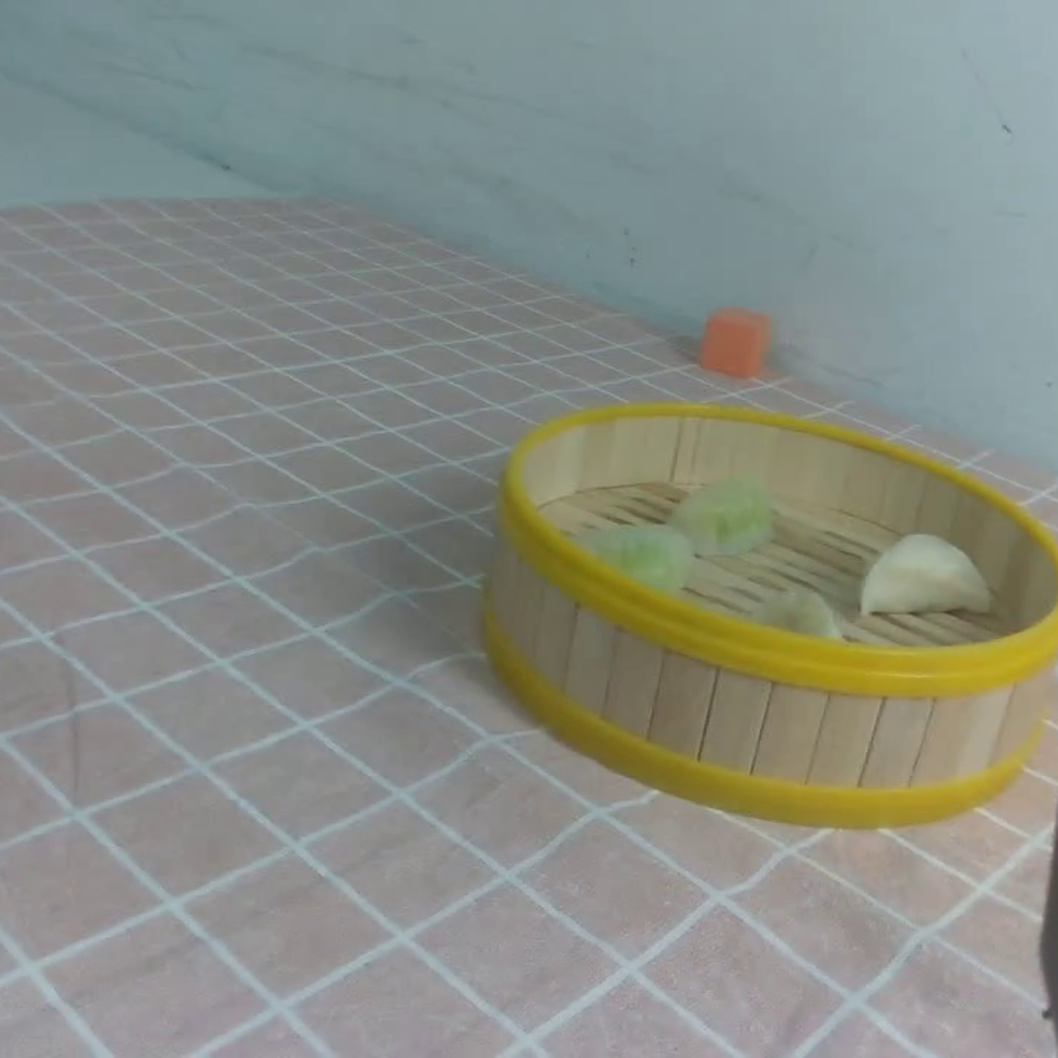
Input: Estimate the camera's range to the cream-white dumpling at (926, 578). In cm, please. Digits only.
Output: 52.8
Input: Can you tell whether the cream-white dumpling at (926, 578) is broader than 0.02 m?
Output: Yes.
